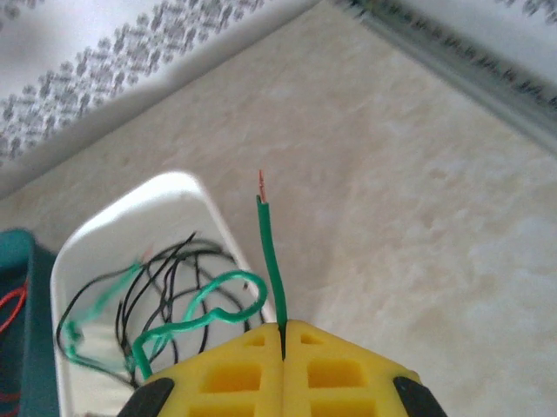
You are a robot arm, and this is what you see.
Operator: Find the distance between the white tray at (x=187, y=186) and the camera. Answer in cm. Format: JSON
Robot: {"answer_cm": 31.9}
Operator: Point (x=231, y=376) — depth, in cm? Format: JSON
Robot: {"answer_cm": 7.2}
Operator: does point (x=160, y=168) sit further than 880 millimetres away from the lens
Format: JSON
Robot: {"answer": false}
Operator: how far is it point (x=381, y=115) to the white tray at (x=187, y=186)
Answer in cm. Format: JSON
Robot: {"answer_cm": 21.3}
